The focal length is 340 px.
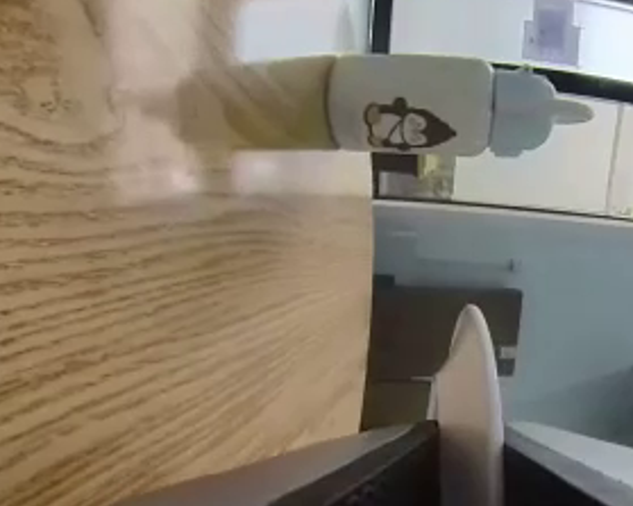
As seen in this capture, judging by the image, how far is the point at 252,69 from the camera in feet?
0.557

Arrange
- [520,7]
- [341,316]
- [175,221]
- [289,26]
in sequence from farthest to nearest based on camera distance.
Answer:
[520,7]
[341,316]
[289,26]
[175,221]

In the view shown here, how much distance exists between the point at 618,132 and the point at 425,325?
76.85 inches

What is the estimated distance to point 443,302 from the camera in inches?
79.00

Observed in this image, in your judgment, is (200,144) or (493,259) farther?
(493,259)

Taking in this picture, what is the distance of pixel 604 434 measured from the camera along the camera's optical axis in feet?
6.232

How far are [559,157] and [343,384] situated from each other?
2.375 metres

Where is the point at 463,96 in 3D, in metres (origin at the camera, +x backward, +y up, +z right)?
(-0.212, 0.112, 0.095)

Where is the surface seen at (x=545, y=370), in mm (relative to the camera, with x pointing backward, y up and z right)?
(-1998, -890, 1575)

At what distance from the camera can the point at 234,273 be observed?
0.574 ft

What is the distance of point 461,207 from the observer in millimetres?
2062

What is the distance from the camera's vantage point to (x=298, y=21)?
200mm

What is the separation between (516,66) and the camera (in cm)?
186.4

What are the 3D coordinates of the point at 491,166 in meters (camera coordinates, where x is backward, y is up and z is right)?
(-2.126, 0.623, 1.171)

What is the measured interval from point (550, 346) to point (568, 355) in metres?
0.169

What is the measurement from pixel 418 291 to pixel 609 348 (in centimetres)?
148.5

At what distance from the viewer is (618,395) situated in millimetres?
1788

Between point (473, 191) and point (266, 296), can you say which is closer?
point (266, 296)

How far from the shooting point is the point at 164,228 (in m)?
0.133

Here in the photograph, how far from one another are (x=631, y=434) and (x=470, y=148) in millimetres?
3248

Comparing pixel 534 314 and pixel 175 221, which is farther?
pixel 534 314

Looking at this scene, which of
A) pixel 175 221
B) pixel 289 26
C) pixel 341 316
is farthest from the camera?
pixel 341 316

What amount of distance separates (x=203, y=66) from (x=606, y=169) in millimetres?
2639
